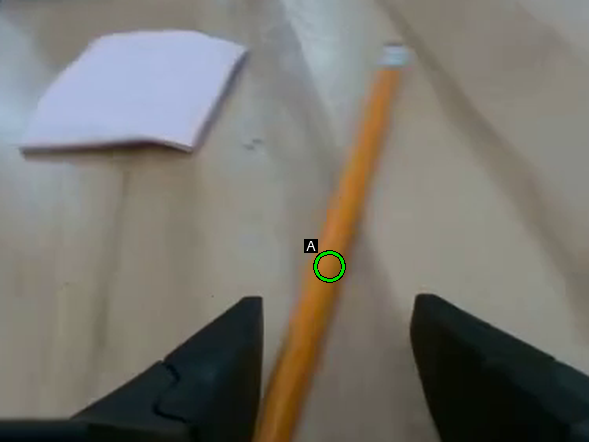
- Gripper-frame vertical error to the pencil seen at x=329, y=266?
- up: 0.4 centimeters
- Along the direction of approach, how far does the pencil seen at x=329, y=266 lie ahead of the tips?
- 1.7 centimeters
